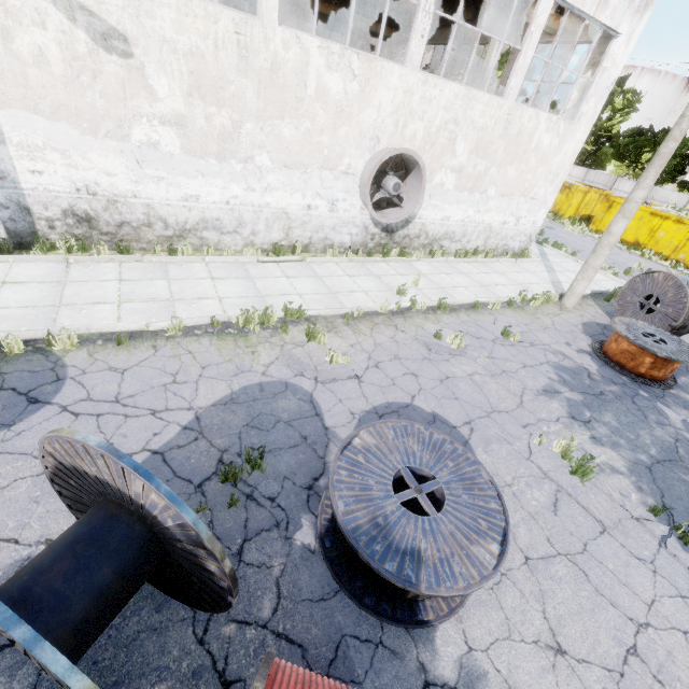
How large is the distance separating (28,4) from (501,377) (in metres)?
11.5

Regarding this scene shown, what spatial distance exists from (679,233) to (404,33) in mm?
21721

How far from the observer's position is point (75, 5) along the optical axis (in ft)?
21.0

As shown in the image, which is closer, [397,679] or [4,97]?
[397,679]

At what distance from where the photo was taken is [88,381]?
5398 millimetres

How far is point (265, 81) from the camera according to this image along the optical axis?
27.2ft

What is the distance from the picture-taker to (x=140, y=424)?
4953mm

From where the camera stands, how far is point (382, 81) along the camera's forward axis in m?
9.41

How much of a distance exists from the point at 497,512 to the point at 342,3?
100 ft

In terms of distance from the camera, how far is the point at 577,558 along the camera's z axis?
4617 millimetres

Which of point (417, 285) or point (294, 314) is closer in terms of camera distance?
point (294, 314)

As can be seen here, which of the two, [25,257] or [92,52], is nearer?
[92,52]

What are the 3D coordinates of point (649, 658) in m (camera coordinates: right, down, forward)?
(3.39, 3.49, 3.83)

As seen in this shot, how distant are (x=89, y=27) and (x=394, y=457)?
377 inches

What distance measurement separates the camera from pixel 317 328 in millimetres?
7352

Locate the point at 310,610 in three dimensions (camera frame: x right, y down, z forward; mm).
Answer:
(-351, 2758, 3566)

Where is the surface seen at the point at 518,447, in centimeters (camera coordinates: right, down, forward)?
(307, 182, 609)

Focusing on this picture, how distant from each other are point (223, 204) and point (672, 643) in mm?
11620

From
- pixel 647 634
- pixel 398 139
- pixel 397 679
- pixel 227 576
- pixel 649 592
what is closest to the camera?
pixel 227 576

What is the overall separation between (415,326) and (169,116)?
7589 mm

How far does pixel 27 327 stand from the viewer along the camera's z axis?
609cm

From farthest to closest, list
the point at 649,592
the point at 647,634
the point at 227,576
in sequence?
the point at 649,592, the point at 647,634, the point at 227,576

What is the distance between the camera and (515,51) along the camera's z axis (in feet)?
51.9
